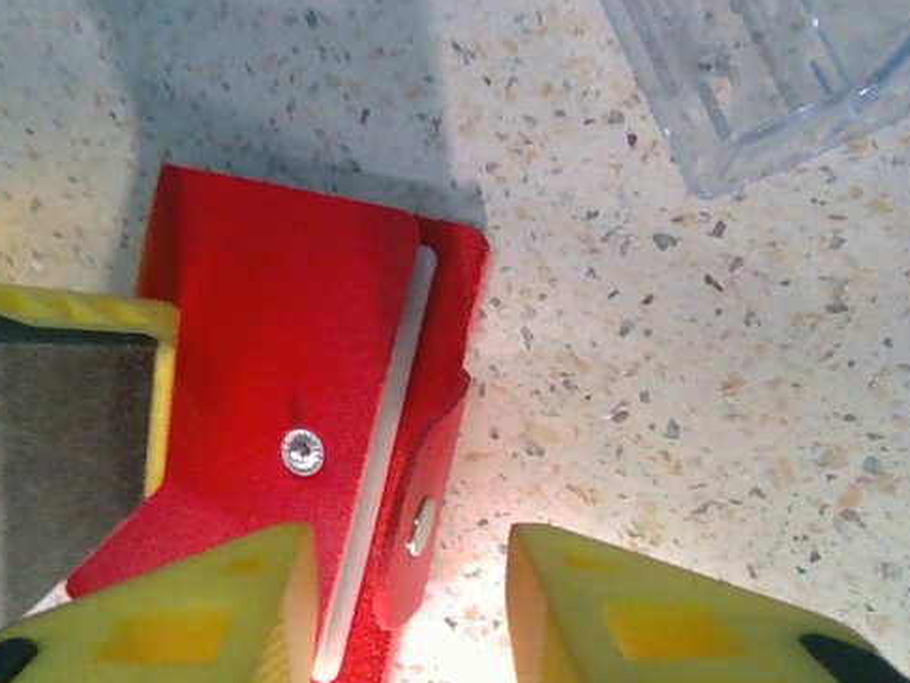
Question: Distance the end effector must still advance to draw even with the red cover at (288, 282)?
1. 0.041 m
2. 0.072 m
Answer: 2

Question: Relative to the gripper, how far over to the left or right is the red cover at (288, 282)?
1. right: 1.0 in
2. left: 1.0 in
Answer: 2

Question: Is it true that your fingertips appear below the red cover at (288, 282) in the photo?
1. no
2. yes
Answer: 2

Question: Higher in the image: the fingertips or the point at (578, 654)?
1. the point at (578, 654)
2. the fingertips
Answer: 2

